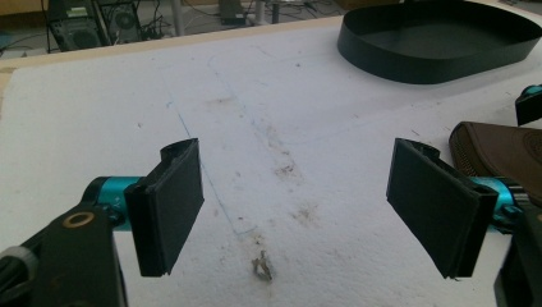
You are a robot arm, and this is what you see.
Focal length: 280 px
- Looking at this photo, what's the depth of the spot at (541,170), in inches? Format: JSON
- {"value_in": 6.8}
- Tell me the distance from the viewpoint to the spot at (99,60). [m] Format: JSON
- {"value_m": 0.298}
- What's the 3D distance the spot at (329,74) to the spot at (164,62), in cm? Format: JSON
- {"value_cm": 18.1}
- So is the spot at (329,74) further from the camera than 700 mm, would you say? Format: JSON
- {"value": false}
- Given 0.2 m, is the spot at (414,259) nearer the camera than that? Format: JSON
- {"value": true}
